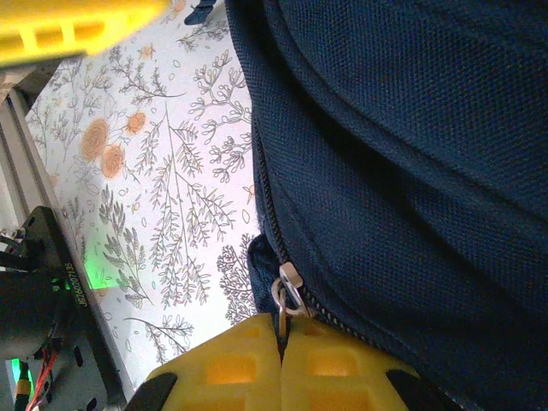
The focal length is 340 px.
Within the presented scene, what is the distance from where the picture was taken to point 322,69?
0.262ft

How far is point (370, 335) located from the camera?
0.08 m

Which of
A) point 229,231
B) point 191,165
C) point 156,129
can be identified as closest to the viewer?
point 229,231

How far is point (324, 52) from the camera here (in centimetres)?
7.9

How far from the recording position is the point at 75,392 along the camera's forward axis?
0.23m

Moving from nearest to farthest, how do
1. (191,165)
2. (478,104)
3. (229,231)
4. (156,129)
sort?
(478,104) → (229,231) → (191,165) → (156,129)

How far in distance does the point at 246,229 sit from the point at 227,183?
3.4cm

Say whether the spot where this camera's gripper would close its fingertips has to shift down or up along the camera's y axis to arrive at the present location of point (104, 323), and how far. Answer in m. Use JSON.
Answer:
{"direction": "down", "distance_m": 0.051}

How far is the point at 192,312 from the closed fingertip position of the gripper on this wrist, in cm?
12.7

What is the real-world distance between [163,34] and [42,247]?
0.696ft

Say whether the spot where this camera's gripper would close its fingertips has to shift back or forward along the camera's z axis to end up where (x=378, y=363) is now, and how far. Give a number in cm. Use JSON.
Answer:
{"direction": "back", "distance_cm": 2.8}

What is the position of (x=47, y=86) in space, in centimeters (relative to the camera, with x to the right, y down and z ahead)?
(-26.0, -13.5, 37.5)

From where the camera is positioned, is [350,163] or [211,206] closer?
[350,163]

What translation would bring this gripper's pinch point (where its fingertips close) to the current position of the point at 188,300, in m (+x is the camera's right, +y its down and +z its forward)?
(-0.056, 0.024, 0.115)

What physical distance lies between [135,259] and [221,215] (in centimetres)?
8.0

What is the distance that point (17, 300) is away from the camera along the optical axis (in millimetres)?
225

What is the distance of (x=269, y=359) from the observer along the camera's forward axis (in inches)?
2.66

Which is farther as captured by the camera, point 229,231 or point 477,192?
point 229,231

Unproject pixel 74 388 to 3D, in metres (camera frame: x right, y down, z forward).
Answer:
(-0.140, 0.127, 0.230)

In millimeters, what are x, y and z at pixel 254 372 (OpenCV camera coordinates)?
(-4, 33, 65)

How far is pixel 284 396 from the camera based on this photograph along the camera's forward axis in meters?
0.06

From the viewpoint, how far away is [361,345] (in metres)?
0.07

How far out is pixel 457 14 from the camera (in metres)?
0.07

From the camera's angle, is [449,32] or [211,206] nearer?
[449,32]

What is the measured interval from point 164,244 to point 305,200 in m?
0.17

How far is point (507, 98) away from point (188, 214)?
19.3cm

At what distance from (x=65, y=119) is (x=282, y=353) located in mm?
362
